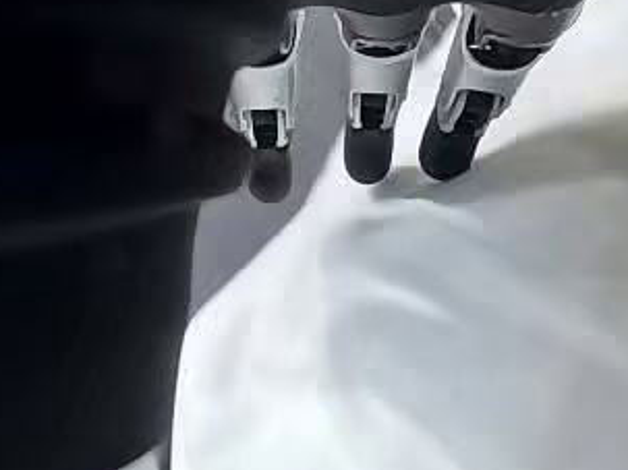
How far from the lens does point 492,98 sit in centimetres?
14.0

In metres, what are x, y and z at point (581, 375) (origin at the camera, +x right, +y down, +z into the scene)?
(0.055, 0.029, 0.127)

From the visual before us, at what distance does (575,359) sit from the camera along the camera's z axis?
12.9 cm

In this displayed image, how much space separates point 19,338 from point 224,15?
1.36 inches

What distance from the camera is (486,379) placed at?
0.140 metres

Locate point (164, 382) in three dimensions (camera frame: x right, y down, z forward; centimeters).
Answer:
(-1.6, 1.6, 6.5)

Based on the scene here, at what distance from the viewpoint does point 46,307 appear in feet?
0.167

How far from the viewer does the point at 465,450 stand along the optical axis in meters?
0.134

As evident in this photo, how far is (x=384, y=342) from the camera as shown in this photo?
0.529ft

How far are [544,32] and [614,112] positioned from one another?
0.054 metres

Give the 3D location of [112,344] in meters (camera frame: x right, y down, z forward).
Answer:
(-0.019, 0.010, 0.056)

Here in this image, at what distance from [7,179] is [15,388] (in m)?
0.018

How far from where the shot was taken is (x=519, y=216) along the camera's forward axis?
0.153 m

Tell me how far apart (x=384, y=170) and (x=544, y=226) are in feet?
0.173

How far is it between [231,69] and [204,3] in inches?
0.49

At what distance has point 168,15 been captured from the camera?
0.177 ft

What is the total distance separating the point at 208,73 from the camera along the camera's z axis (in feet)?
0.204
